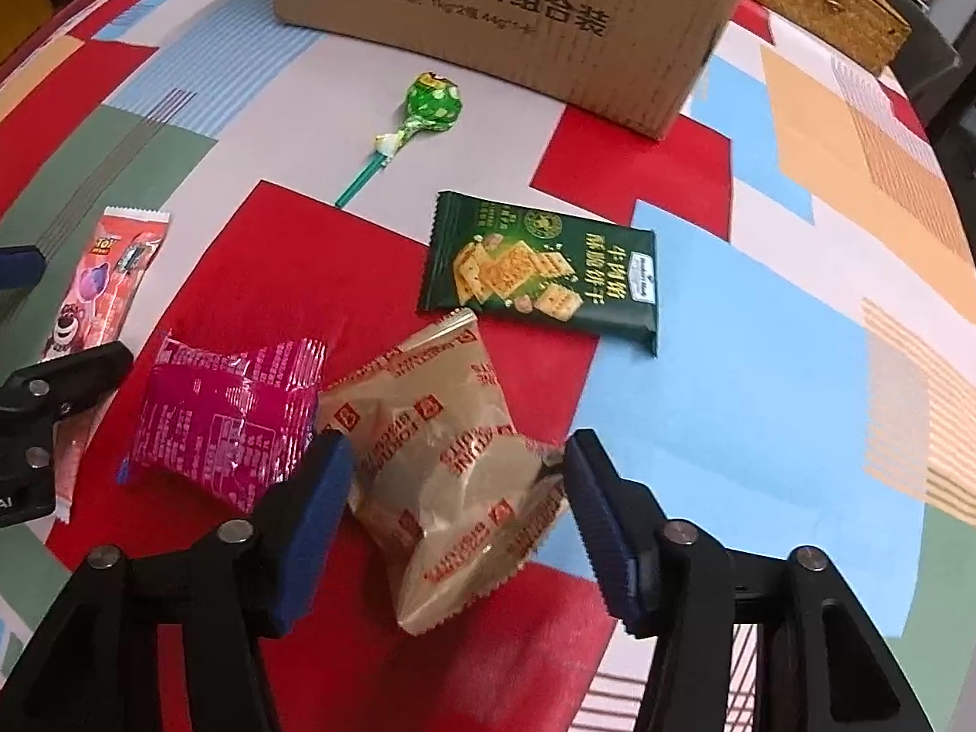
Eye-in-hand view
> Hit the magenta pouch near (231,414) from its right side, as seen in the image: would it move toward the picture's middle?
no
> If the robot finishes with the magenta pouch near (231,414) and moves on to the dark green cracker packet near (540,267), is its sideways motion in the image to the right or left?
right
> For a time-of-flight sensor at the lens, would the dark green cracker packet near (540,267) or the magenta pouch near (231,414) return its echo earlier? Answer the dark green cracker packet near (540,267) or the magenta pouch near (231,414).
the magenta pouch
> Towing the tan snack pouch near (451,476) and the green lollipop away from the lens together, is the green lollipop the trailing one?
no
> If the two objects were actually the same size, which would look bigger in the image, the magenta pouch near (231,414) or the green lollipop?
the magenta pouch
